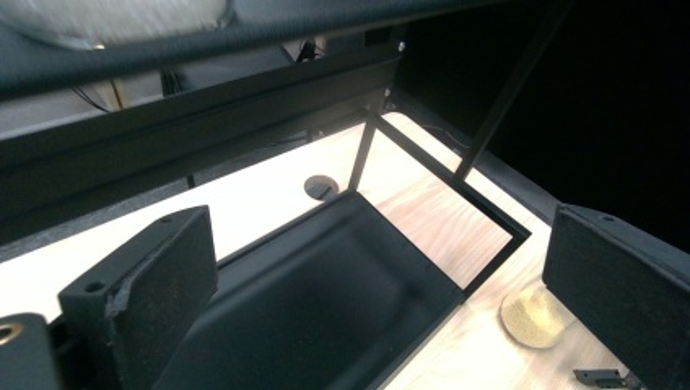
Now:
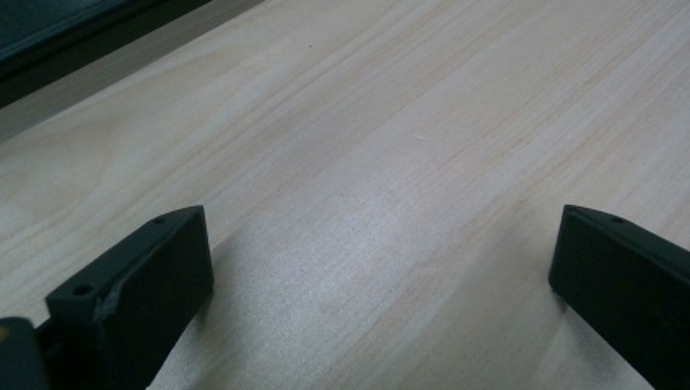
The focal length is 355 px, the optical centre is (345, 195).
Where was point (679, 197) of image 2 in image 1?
out of view
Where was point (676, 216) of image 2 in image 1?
out of view
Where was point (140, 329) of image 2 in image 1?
on the gripper
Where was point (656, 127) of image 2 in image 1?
out of view
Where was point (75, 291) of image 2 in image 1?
on the gripper
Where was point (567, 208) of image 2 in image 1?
on the gripper
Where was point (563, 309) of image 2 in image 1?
out of view
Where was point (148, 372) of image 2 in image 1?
on the gripper
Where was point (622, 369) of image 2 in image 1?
out of view
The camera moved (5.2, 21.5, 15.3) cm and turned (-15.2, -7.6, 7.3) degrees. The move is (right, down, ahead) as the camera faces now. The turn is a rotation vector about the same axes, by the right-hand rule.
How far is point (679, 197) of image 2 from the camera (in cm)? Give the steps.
Match in image 1: out of view, so can't triangulate
Depth by eye ~ 12.2 cm
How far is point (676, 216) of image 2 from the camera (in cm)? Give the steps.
Match in image 1: out of view, so can't triangulate
Depth by eye ~ 11.9 cm
